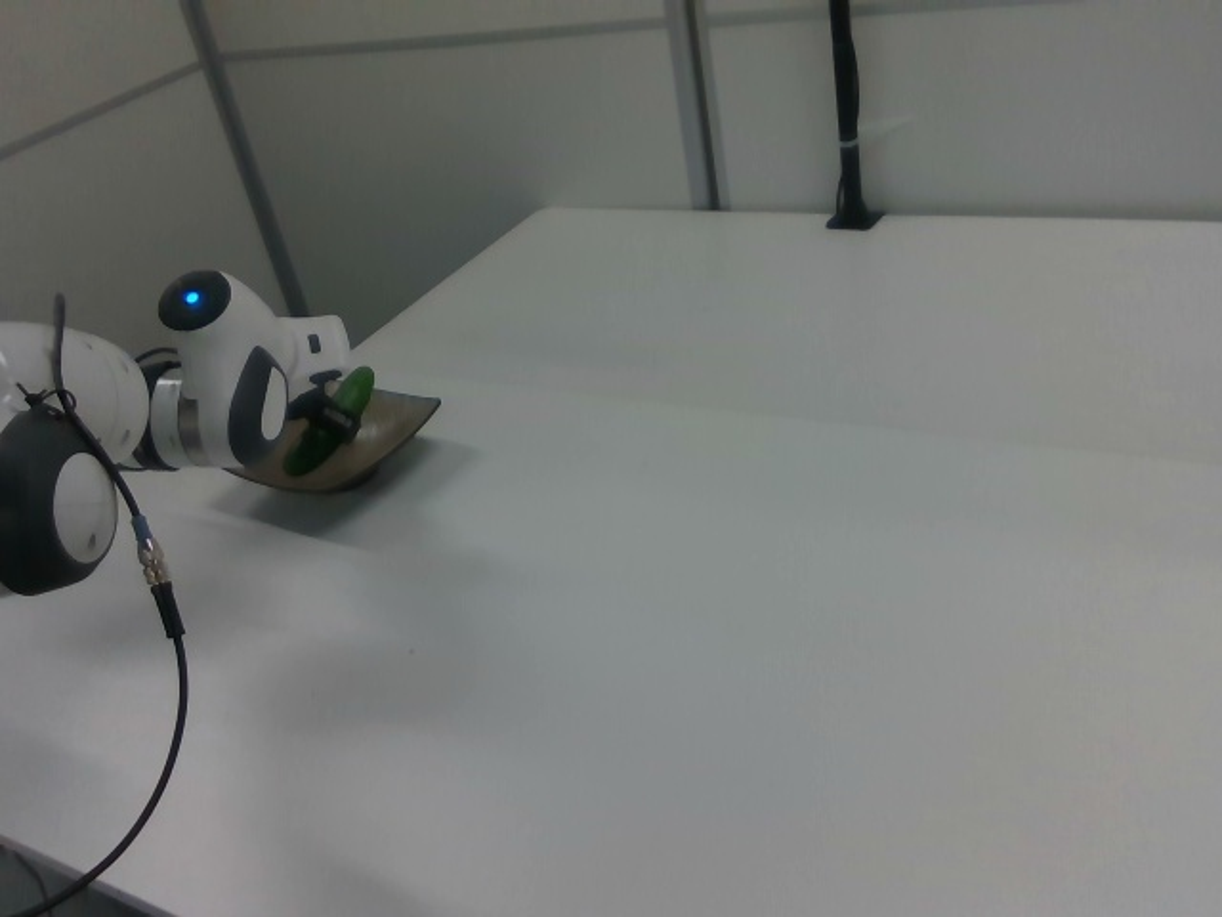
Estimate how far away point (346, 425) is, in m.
1.297
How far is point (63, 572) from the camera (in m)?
0.706
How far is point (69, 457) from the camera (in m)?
0.706
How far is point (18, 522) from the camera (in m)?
0.674
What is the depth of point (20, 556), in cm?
68.2
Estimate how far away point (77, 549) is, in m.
0.704
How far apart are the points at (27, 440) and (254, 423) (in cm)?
38.2
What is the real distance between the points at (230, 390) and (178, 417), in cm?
5.3
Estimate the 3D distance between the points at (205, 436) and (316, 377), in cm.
16.1
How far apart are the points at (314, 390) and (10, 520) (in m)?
0.594
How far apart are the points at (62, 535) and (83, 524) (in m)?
0.015
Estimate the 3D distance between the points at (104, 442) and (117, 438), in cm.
1.1
